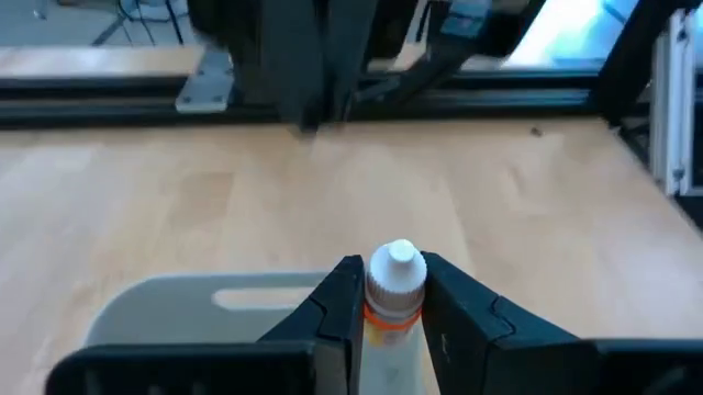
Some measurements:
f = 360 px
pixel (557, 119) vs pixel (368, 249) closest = pixel (368, 249)
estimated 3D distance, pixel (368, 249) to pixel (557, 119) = 0.255 m
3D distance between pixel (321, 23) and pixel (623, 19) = 0.395 m
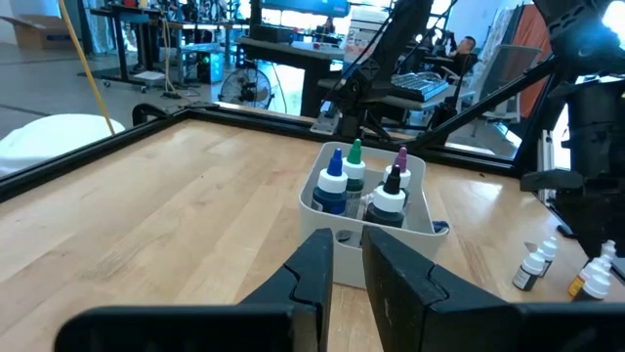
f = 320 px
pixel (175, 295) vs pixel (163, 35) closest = pixel (175, 295)
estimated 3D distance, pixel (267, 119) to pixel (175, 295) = 0.517 m
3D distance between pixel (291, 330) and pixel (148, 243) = 0.340 m
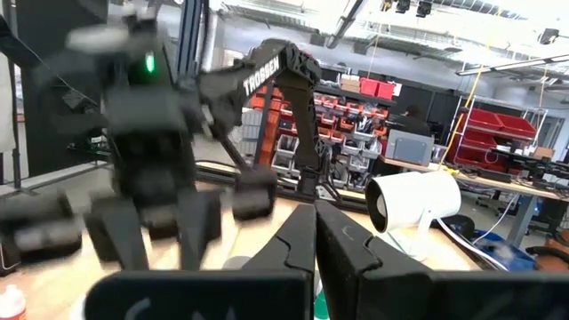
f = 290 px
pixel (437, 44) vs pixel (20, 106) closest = pixel (20, 106)
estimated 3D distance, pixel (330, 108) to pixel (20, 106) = 2.380 m
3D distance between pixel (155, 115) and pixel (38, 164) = 2.782 m
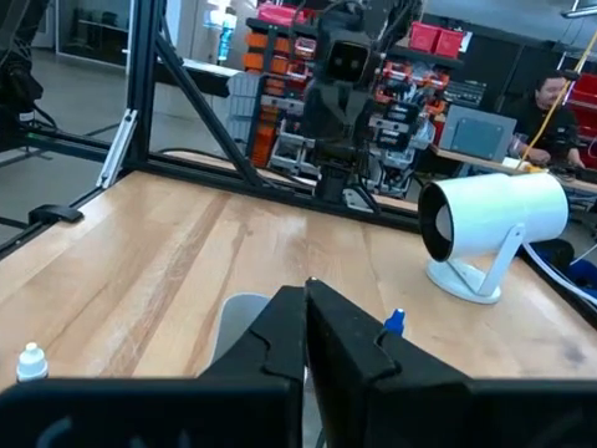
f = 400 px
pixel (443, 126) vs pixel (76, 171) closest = pixel (443, 126)
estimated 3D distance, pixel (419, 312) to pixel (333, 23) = 0.369 m
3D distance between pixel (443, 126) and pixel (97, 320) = 2.148 m
